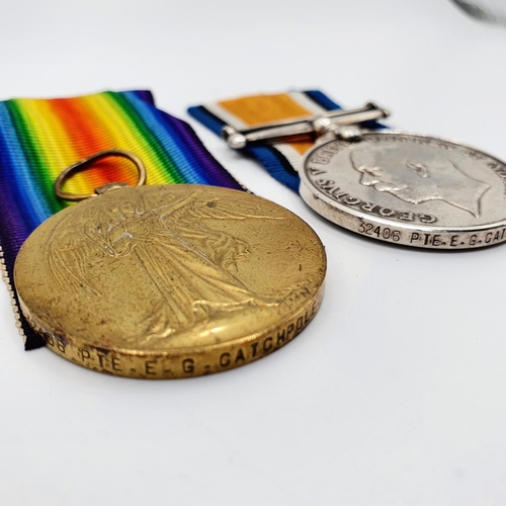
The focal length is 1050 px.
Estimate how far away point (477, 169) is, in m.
0.148
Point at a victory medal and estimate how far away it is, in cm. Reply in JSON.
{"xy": [169, 278], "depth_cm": 12.0}
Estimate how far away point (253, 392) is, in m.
0.113
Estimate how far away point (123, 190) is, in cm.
13.8
